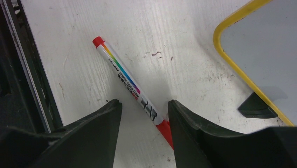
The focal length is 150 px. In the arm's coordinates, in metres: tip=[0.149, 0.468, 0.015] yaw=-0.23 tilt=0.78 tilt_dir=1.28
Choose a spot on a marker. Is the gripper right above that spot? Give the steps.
Marker: pixel (129, 84)
Where the gripper would land: (144, 101)
Gap right in the image ≈ -0.014 m
Gap up in the image ≈ 0.017 m
Image right, in the arm's axes = (cos(yaw), sin(yaw)) = (cos(-0.23), sin(-0.23)) = (0.974, -0.228)
Image up, in the arm's axes = (-sin(yaw), cos(yaw)) = (0.228, 0.974)
Move = gap right × image right + gap up × image up = -0.014 × (0.974, -0.228) + 0.017 × (0.228, 0.974) = (-0.010, 0.020) m
Goal = tip + move = (0.149, 0.468) + (-0.010, 0.020) = (0.139, 0.488) m
Length of the move = √((-0.010)² + 0.020²) = 0.022 m
Lined up (within 0.02 m)? 0.022 ≥ 0.02, so no
